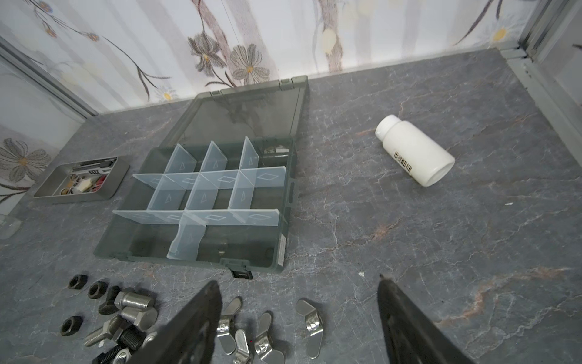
| the white bottle at column 416, row 154 fingertip range (cm) | 25.3 |
